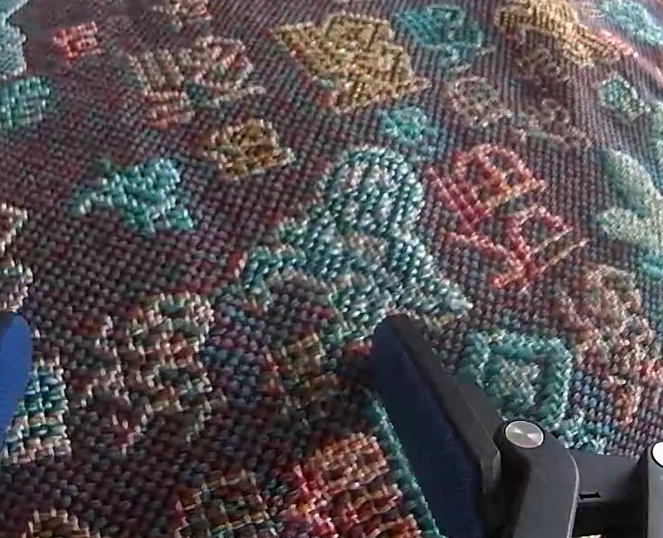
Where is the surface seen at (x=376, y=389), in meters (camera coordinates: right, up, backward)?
(0.011, -0.027, -0.124)

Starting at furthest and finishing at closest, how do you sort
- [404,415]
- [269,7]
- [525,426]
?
[269,7], [404,415], [525,426]

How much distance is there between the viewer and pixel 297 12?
0.634 feet

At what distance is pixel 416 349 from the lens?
0.11 m

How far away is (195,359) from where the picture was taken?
0.12 m

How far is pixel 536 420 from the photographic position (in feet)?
0.40

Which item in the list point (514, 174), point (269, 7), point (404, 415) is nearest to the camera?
point (404, 415)

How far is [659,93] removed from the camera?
199 mm

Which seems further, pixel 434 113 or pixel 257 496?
pixel 434 113

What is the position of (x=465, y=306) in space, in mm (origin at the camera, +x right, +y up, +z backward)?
(34, -10, -138)

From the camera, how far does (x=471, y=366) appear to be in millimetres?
129

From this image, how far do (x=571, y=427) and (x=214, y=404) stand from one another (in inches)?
3.31

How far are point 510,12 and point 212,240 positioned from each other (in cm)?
15.8

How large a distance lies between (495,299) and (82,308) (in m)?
0.10

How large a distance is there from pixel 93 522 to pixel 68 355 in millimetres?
40

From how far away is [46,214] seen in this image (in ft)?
0.43

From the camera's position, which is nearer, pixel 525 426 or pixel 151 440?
pixel 525 426

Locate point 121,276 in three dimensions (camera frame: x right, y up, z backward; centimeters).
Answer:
(-5.1, -0.3, -12.8)

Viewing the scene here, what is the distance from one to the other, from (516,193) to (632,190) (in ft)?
0.15

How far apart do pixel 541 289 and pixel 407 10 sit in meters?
0.13

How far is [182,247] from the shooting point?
0.442ft

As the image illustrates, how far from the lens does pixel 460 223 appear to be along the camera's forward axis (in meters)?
0.15

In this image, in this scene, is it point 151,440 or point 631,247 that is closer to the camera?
point 151,440
